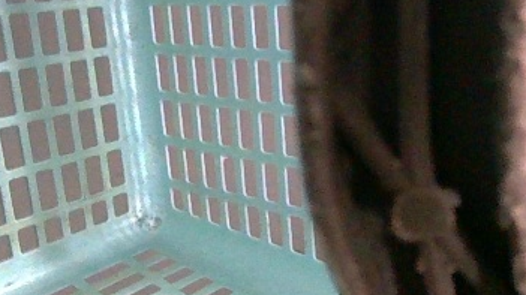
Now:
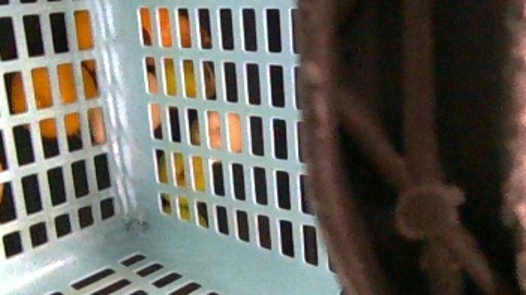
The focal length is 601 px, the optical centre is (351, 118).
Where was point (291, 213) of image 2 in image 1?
[301, 209]
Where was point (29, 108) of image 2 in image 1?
[43, 104]
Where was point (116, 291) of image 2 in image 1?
[129, 285]
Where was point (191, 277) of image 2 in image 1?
[202, 273]
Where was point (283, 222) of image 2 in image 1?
[294, 218]
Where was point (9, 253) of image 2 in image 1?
[25, 248]
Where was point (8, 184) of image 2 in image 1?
[23, 180]
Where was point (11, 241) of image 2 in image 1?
[26, 236]
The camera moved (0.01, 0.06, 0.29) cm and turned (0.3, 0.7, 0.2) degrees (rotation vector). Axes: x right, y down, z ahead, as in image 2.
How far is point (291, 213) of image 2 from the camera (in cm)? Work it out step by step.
Match in image 1: (301, 209)
Lens distortion: small
With the camera's turn undone = (301, 209) rotated by (-0.3, -0.7, -0.2) degrees = (294, 213)
Disparity in x = 294 - 291 = 3 px, too small to triangulate
Depth by eye ~ 30.2 cm
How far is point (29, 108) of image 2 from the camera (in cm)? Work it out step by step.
Match in image 1: (43, 104)
Lens distortion: small
With the camera's turn undone = (43, 104) rotated by (-0.3, -0.7, -0.2) degrees = (34, 108)
Disparity in x = 34 - 29 = 5 px, too small to triangulate
Depth by eye ~ 30.7 cm
